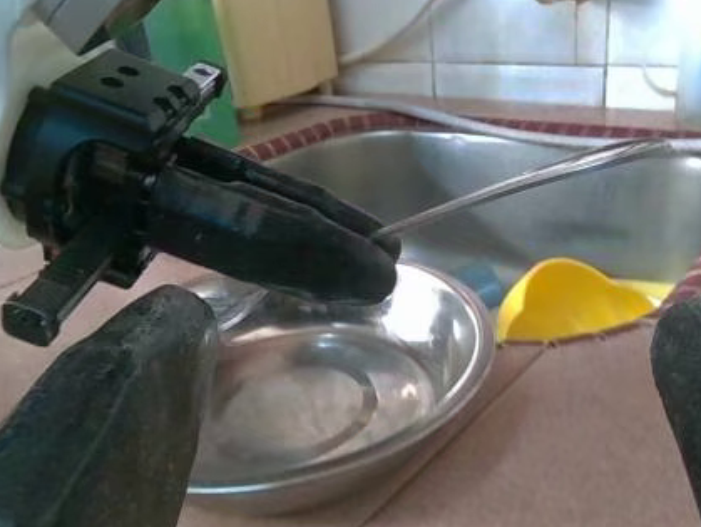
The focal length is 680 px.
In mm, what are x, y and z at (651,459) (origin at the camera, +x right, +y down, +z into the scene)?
(92, 60, 197)

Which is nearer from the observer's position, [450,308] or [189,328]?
[189,328]

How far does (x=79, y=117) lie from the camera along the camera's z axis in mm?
180

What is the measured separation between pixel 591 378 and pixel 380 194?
0.463 meters

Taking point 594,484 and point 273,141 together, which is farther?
point 273,141

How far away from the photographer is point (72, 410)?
6.6cm

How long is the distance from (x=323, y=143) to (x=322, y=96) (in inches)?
4.69

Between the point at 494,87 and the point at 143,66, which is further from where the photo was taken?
the point at 494,87

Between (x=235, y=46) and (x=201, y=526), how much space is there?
0.538 meters

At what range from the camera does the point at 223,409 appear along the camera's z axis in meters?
0.253

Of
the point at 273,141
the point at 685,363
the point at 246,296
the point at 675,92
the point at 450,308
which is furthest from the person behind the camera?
the point at 273,141

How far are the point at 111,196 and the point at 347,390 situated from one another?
112 mm

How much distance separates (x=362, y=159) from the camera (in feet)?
2.214

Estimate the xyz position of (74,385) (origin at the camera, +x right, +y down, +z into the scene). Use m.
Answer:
(-0.028, 0.012, 0.069)

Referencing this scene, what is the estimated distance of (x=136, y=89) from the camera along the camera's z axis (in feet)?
0.636

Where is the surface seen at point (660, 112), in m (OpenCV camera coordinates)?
(0.265, -0.129, 0.562)

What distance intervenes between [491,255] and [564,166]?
4.78 inches

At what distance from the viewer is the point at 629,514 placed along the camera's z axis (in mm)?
179

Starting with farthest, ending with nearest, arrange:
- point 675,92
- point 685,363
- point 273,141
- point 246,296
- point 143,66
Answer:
point 273,141 > point 675,92 > point 246,296 > point 143,66 > point 685,363

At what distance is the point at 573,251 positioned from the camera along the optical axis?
0.584m

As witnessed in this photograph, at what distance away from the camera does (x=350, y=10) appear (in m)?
0.764

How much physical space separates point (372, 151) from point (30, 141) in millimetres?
511

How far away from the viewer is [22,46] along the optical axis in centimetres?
16.6
